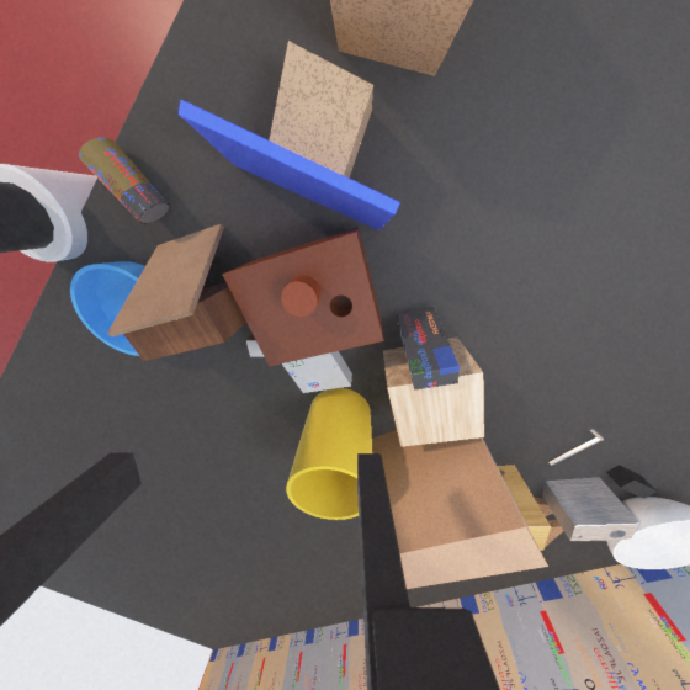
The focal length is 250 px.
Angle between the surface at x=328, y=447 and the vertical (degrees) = 0
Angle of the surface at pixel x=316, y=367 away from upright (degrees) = 71
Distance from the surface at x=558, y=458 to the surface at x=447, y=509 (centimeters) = 25
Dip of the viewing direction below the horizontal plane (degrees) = 61
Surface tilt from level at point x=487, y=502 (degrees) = 90
